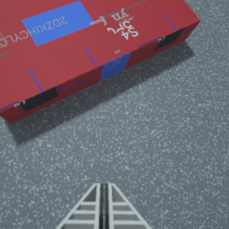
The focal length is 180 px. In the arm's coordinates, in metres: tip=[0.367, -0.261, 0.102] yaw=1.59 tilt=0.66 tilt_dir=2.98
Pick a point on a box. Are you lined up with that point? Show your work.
Box: pixel (65, 37)
Spot straight below the gripper: (94, 184)
Gap right in the image ≈ -0.031 m
Gap up in the image ≈ 0.121 m
Image right, in the arm's axes = (cos(yaw), sin(yaw)) = (cos(1.59), sin(1.59)) = (-0.019, 1.000)
Image up, in the arm's axes = (-sin(yaw), cos(yaw)) = (-1.000, -0.019)
Move = gap right × image right + gap up × image up = -0.031 × (-0.019, 1.000) + 0.121 × (-1.000, -0.019) = (-0.120, -0.033) m
Goal = tip + move = (0.367, -0.261) + (-0.120, -0.033) = (0.247, -0.294) m
Length of the move = √((-0.120)² + (-0.033)²) = 0.124 m
Lined up (within 0.02 m)? 0.124 ≥ 0.02, so no
